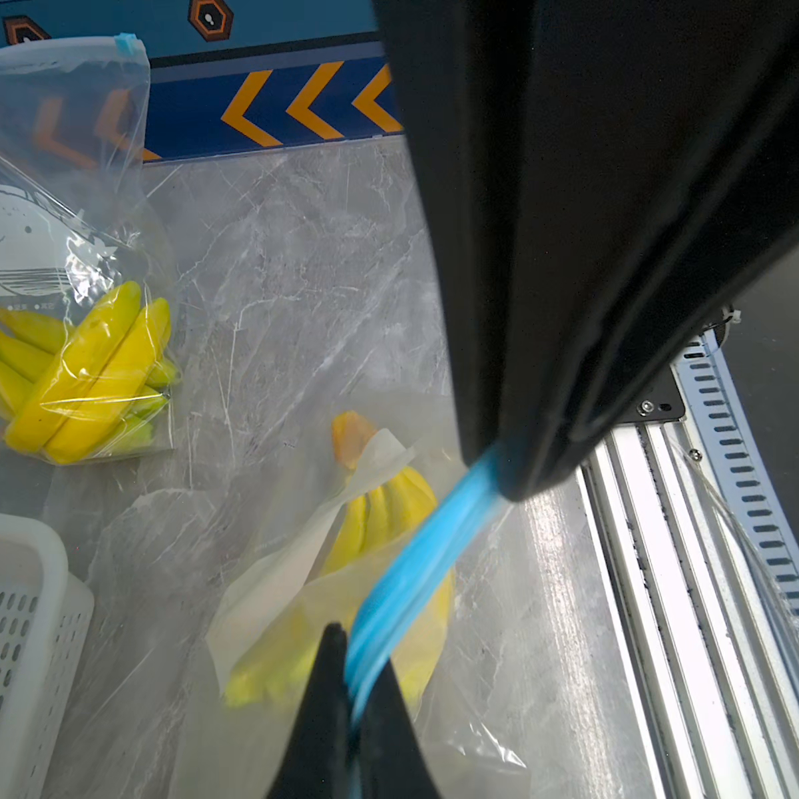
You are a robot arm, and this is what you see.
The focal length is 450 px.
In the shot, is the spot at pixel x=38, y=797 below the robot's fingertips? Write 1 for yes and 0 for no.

1

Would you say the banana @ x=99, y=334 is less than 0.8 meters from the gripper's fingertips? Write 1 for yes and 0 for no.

1

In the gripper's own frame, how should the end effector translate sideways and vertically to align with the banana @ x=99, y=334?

0.199 meters to the left, 0.033 meters down

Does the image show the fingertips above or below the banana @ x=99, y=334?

below

